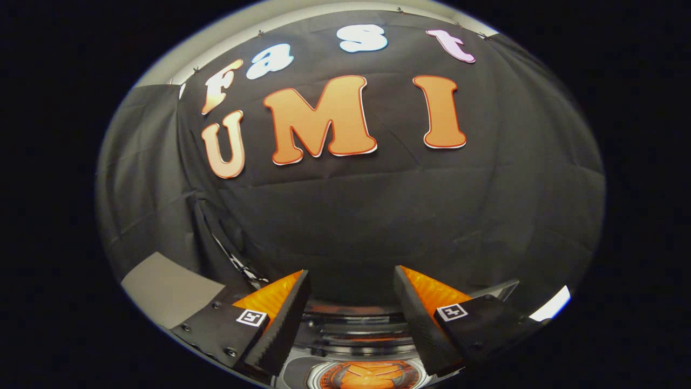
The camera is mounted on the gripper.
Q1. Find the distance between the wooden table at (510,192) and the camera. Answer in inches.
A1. No wooden table in this image

Q2. Distance between the spot at (386,226) and the spot at (404,154) please
Answer in inches.
A2. 11.9

Q3. The spot at (350,202) is how far from the camera, in inches?
A3. 24.4

